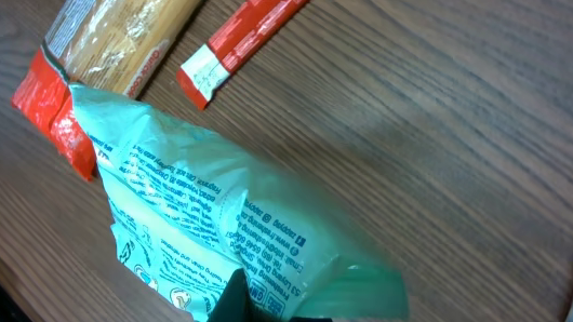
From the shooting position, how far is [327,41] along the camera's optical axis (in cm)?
21.7

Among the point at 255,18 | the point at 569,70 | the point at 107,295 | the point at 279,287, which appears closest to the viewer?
the point at 279,287

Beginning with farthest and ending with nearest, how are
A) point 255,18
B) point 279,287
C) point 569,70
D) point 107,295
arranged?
point 107,295
point 255,18
point 569,70
point 279,287

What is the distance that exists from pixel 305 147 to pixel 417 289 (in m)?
0.107

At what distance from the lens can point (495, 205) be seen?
0.636 ft

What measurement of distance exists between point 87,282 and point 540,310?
1.031 ft

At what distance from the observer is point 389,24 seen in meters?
0.206

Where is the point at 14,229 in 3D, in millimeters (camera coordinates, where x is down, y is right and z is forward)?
(62, -244, 305)

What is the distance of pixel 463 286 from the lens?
200mm

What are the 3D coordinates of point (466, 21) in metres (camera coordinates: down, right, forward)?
(-0.077, 0.099, 0.194)

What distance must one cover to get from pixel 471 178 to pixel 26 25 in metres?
0.361

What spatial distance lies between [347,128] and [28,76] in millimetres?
228

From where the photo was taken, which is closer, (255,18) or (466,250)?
(466,250)

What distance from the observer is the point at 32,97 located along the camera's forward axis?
0.241 meters

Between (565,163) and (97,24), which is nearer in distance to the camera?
(565,163)

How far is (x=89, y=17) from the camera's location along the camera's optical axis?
22.6 cm

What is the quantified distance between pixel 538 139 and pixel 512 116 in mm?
18

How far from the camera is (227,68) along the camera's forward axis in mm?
228

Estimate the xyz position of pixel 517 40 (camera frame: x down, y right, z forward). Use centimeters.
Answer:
(-6.4, 12.2, 18.8)

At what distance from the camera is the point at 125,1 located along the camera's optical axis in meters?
0.221

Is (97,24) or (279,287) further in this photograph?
(97,24)

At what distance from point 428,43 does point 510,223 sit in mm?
109

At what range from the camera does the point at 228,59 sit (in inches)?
8.93
